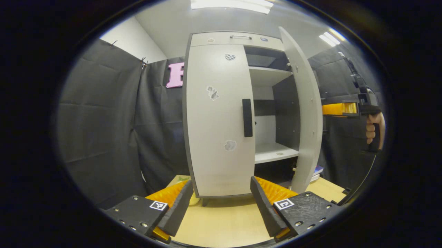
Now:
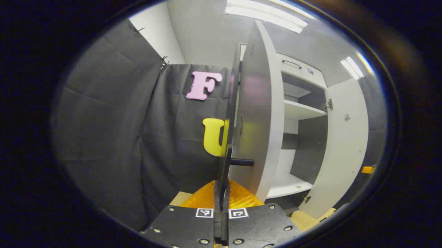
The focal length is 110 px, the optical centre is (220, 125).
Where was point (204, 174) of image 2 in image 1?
hidden
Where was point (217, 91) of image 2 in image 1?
hidden
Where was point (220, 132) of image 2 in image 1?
hidden
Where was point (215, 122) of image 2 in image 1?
hidden
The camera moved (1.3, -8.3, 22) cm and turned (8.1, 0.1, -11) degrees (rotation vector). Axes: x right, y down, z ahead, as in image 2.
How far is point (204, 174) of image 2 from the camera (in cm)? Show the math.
In image 1: hidden, so can't triangulate
Depth ≈ 31.6 cm
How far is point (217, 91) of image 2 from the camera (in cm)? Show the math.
In image 1: hidden, so can't triangulate
Depth ≈ 35.8 cm
